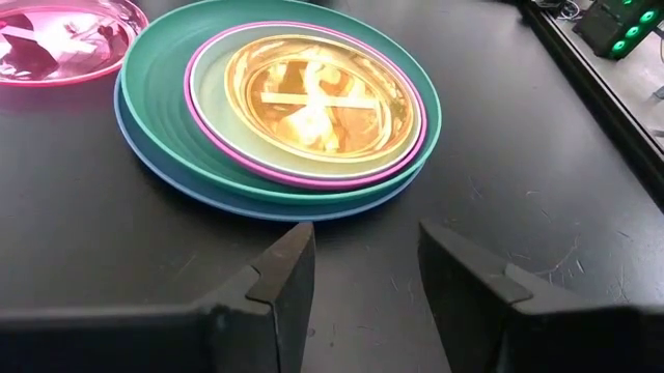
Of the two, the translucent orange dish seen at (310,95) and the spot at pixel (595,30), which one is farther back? The spot at pixel (595,30) is deeper.
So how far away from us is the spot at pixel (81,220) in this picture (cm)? Estimated at 20.4 cm.
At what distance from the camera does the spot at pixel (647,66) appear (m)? Estimated at 2.870 m.
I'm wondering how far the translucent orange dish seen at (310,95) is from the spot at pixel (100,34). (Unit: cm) About 20.3 cm apart.
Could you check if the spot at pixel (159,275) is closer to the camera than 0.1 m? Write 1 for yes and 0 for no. 0
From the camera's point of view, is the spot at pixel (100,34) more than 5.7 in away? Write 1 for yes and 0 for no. 1
